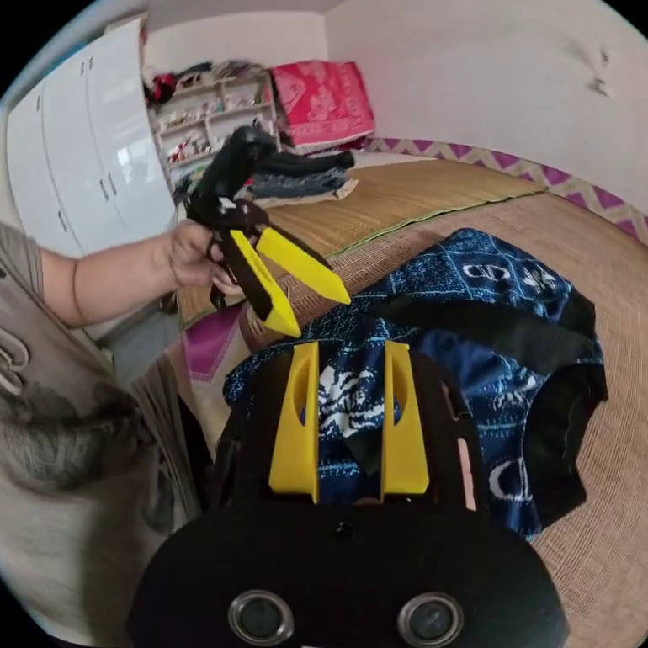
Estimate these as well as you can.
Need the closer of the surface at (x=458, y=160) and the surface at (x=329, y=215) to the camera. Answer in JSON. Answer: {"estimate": "surface at (x=329, y=215)"}
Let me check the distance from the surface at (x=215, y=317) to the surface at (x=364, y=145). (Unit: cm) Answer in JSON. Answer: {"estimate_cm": 291.8}
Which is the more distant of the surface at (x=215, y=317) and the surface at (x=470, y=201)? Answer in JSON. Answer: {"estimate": "surface at (x=470, y=201)"}
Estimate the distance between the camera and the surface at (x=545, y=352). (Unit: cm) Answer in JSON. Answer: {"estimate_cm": 23.6}
